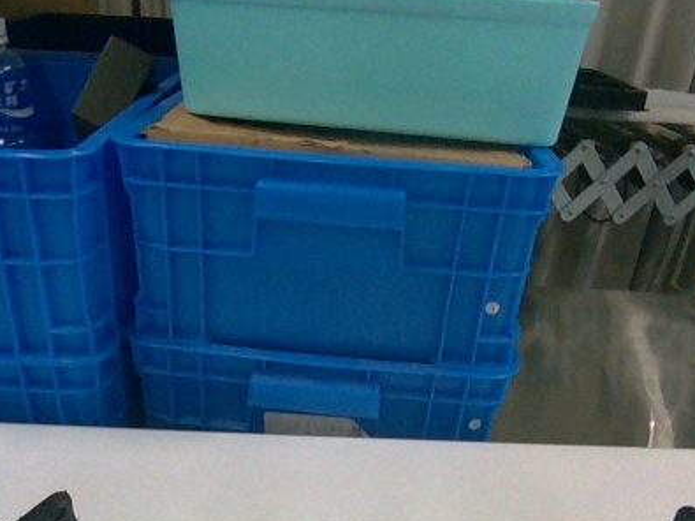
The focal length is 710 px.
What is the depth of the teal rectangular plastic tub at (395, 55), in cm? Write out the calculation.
Physical size ≈ 29.9 cm
Opposite edges: (177, 38), (578, 71)
Apparent size = √((578 − 177)² + (71 − 38)²) = 402 px
Depth = focal length × physical size ÷ apparent size = 710 × 29.9 ÷ 402 = 52.8 cm
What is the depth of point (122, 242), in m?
0.533
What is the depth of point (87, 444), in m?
0.520
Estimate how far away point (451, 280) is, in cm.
51.5
